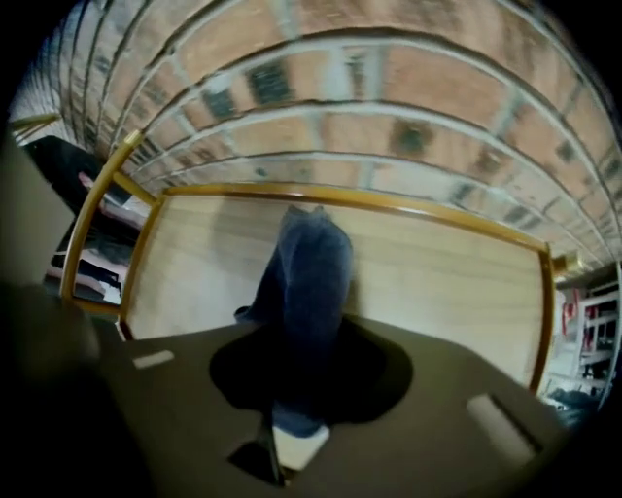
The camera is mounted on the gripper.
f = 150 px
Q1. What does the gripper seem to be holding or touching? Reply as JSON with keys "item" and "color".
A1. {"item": "cloth", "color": "blue"}

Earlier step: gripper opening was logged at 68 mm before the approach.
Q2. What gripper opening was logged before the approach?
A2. The gripper opening was logged at 68 mm.

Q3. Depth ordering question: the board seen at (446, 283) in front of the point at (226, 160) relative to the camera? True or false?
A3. True

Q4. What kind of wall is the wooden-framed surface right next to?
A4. It is right next to a brick wall.

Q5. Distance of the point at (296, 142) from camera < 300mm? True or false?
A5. True

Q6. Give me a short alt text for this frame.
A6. Fisheye wrist view of a wood-framed surface by bricks

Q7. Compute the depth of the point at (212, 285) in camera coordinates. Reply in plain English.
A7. 129mm from the camera.

